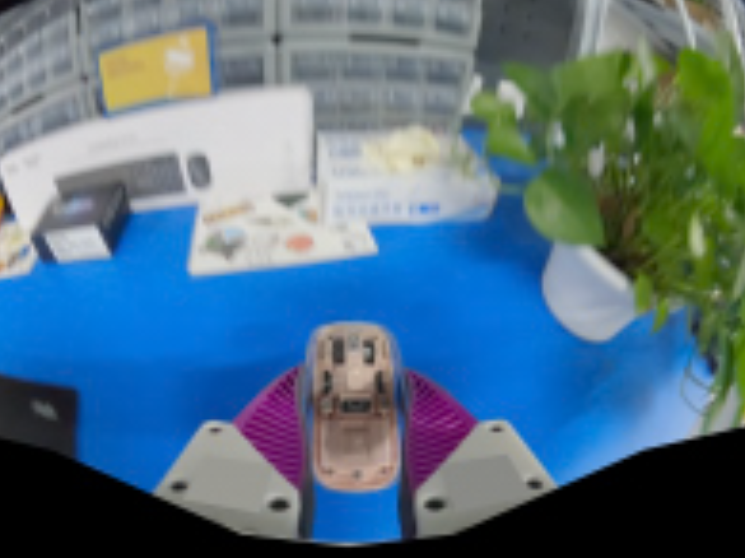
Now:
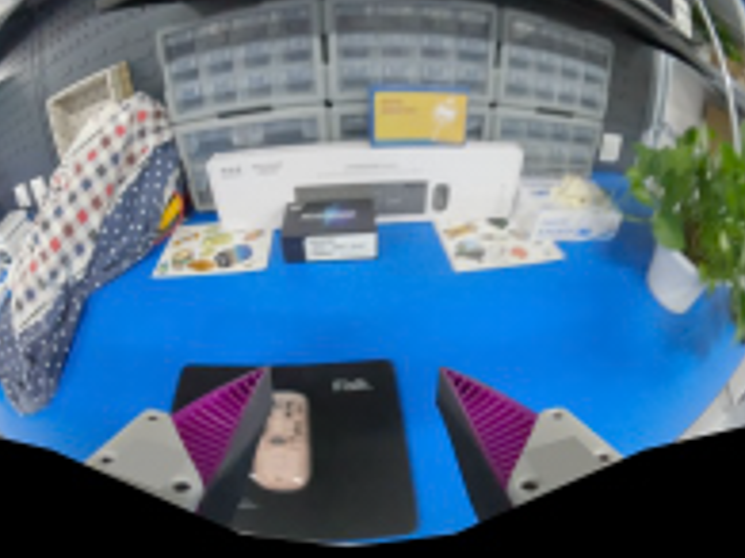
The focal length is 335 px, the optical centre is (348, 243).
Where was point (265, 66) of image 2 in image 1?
[40, 54]
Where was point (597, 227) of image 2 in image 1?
[451, 200]
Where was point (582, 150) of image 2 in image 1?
[444, 94]
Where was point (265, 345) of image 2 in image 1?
[8, 353]
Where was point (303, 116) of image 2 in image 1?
[66, 98]
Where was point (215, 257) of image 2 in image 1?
[8, 259]
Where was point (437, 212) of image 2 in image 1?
[199, 190]
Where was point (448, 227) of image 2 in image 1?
[215, 209]
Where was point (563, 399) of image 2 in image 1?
hidden
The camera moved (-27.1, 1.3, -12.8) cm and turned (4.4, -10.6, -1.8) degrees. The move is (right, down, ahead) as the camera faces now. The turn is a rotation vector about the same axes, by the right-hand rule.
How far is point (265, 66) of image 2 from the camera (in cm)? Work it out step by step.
In image 1: (40, 54)
Lens distortion: too large to triangulate
Estimated depth ≈ 47.9 cm
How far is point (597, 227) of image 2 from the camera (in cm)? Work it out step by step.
In image 1: (451, 200)
Lens distortion: too large to triangulate
Estimated depth ≈ 50.2 cm
